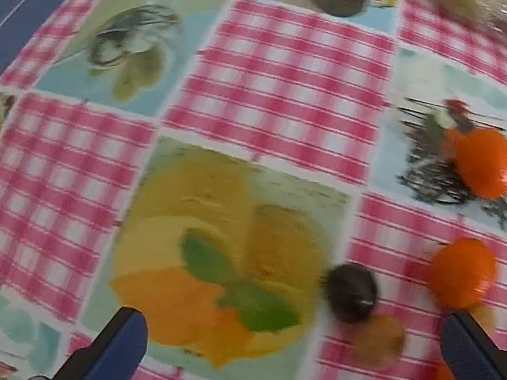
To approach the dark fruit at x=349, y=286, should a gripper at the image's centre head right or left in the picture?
Right
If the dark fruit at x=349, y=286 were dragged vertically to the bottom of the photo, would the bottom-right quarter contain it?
Yes
